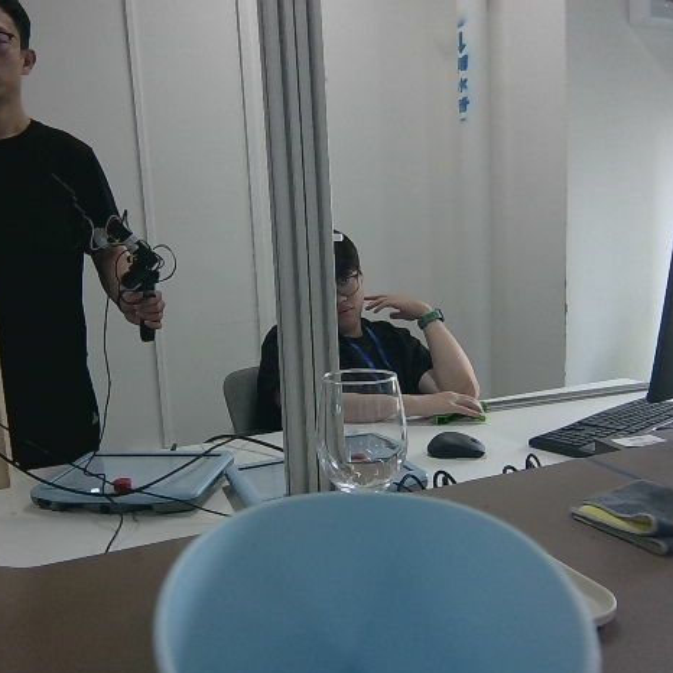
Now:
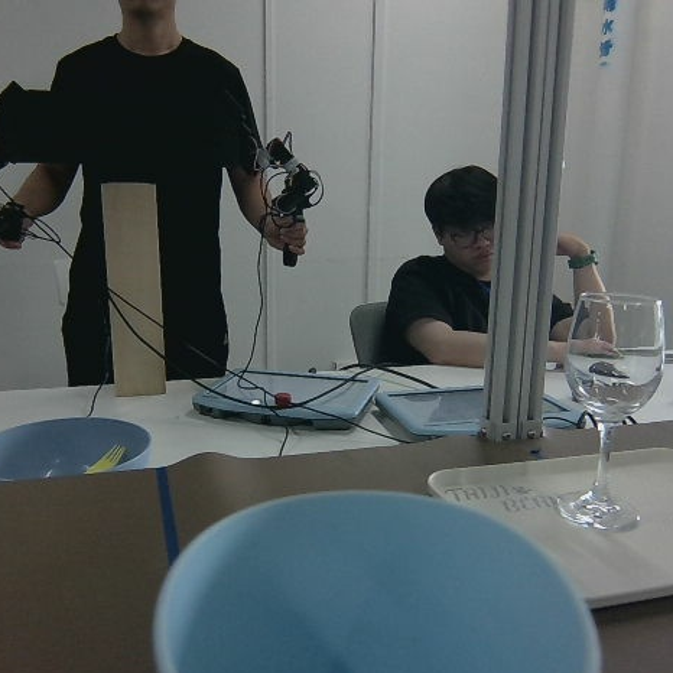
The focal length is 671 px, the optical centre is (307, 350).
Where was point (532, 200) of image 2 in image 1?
[303, 277]
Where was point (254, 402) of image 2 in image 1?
[94, 490]
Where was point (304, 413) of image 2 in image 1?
[141, 499]
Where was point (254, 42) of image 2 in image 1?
[124, 109]
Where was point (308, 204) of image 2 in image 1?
[158, 278]
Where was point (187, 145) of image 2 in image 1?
[12, 230]
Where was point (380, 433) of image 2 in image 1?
[220, 513]
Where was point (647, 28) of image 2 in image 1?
[499, 86]
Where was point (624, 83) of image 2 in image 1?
[484, 137]
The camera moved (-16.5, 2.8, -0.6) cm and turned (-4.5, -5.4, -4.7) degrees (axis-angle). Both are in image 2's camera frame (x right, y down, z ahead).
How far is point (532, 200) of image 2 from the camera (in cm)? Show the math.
Match in image 1: (303, 277)
Lens distortion: small
Corrected for the turn = (303, 277) rotated by (4.5, 5.4, 4.7) degrees = (375, 225)
Shift in x = 375 - 532 = -157 px
Pixels from centre = 375 - 307 = 68 px
Depth = (focal length * move right - pixels from centre * move ahead) / shift = (671 * (-16.5) - 68 * (-0.6)) / (-157) = (-11071.5 - (-40.8)) / (-157) = -11030.7 / (-157) = 70.3 cm
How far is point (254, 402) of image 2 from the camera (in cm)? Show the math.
Match in image 1: (94, 490)
Lens distortion: small
Corrected for the turn = (94, 490) rotated by (4.5, 5.4, 4.7) degrees = (156, 418)
Shift in x = 156 - 254 = -98 px
Pixels from centre = 156 - 307 = -151 px
Depth = (focal length * move right - pixels from centre * move ahead) / shift = (671 * (-16.5) - (-151) * (-0.6)) / (-98) = (-11071.5 - 90.6) / (-98) = -11162.1 / (-98) = 113.9 cm
